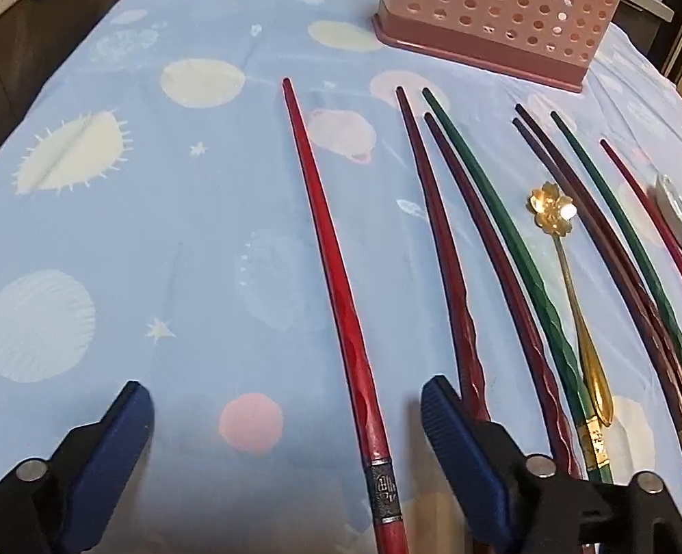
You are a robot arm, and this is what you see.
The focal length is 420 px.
Who is nearer to the camera, the green chopstick at <516, 244> or the bright red chopstick at <341, 304>?

bright red chopstick

How far into the scene is the dark red chopstick at <440, 249>, counting from the camera in inches?

6.6

From where this photo was taken, how far away is the gold spoon at <570, 290> in inches?

6.7

Need depth of the surface at <454, 212> from the camera. In inches, please.

7.2

How far back from the lens is the surface at <359, 183> in inches?

7.2

Need depth of the surface at <83, 317> from the camera. In inches, please.

5.1

Estimate depth: the surface at <302, 284>. In inches, please.

6.0

